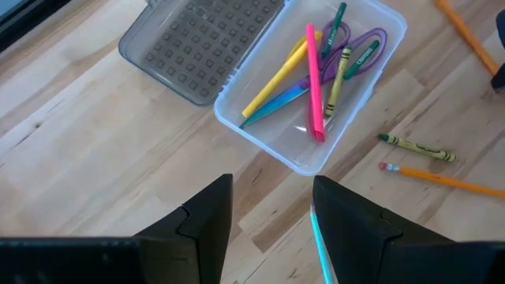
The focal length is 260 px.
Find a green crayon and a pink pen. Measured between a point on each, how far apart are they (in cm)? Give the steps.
Green crayon: at (439, 154), depth ≈ 29.5 cm
Pink pen: at (316, 125), depth ≈ 28.9 cm
Gap across the image ≈ 14.8 cm
Depth gap = 29.5 - 28.9 = 0.6 cm
Total distance = √(gap across the image² + depth gap²) = √(14.8² + 0.6²) = 14.8 cm
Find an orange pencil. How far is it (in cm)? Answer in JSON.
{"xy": [409, 172], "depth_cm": 29.2}
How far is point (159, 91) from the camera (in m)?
0.32
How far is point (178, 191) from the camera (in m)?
0.29
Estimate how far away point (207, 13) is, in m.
0.33
